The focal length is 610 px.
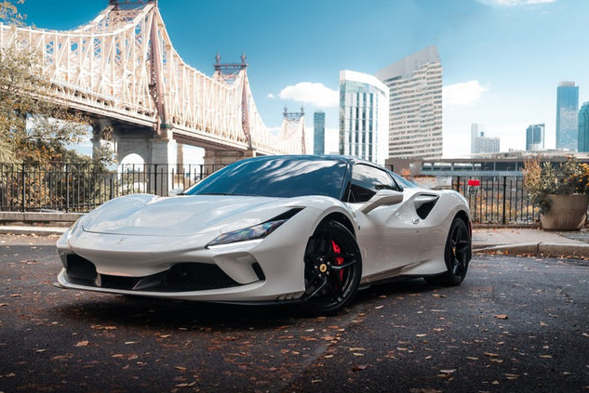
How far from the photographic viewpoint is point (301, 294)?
3.84 m

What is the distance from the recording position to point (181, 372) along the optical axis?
2.74m

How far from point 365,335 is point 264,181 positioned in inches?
60.5

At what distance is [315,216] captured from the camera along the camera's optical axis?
12.9 feet

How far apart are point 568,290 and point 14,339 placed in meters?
4.45

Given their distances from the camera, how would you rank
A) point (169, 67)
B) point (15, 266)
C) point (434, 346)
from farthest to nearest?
1. point (169, 67)
2. point (15, 266)
3. point (434, 346)

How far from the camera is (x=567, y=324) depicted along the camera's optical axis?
154 inches

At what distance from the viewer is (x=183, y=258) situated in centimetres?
345

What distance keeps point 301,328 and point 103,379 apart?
142cm

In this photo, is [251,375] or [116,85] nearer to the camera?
[251,375]

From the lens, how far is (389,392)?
8.21 feet

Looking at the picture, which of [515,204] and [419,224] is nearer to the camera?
[419,224]

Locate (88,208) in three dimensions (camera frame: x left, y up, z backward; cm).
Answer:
(519, -31, -1528)

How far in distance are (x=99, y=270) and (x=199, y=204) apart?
757mm

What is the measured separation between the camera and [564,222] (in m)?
12.4

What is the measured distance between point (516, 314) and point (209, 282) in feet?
7.12

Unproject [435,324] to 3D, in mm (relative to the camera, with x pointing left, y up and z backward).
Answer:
(-883, -808, -3851)

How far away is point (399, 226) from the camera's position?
4905mm

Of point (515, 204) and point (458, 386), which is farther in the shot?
point (515, 204)

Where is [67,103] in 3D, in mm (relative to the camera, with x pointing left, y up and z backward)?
(10610, 4345, -28414)

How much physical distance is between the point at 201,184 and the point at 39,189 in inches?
459

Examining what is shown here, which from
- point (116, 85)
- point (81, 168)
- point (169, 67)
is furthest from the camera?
point (169, 67)

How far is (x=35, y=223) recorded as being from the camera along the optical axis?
45.7 feet
